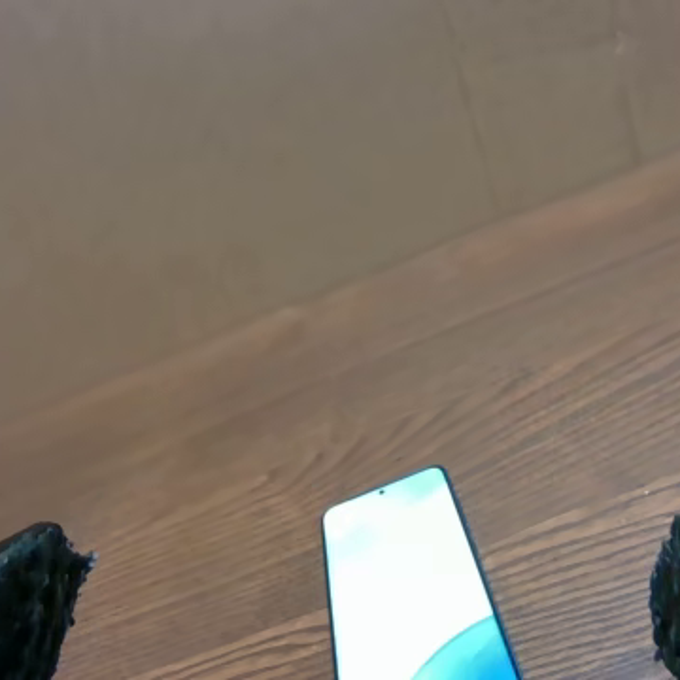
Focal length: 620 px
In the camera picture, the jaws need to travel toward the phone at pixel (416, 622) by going down.
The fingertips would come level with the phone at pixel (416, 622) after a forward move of 11.4 cm.
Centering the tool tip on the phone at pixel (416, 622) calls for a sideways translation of 1.9 cm right.
